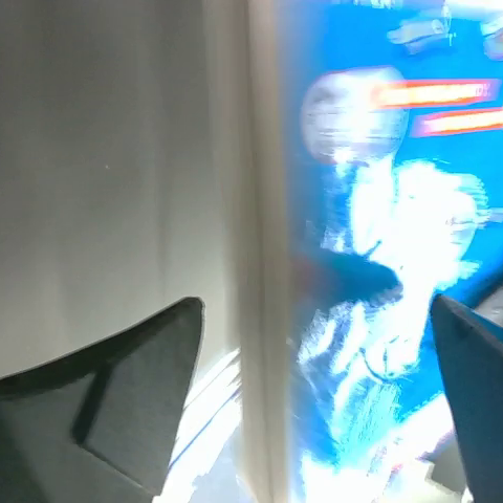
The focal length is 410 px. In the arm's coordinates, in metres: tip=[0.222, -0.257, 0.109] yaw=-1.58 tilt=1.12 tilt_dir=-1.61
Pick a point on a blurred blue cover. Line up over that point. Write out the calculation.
Blurred blue cover: at (422, 210)
Going straight down, the gripper lands at: (116, 222)
Offset right in the image ≈ 0.034 m
Offset up in the image ≈ 0.028 m
Image right, in the arm's axes = (cos(yaw), sin(yaw)) = (cos(-1.58), sin(-1.58)) = (-0.009, -1.000)
Image up, in the arm's axes = (-sin(yaw), cos(yaw)) = (1.000, -0.009)
Move = offset right · image right + offset up · image up = 0.034 · (-0.009, -1.000) + 0.028 · (1.000, -0.009) = (0.028, -0.034) m
Goal = tip + move = (0.222, -0.257) + (0.028, -0.034) = (0.250, -0.291) m
Distance to move = √(0.028² + (-0.034)²) = 0.044 m
Lined up to begin with (within 0.02 m)? 0.044 ≥ 0.02, so no
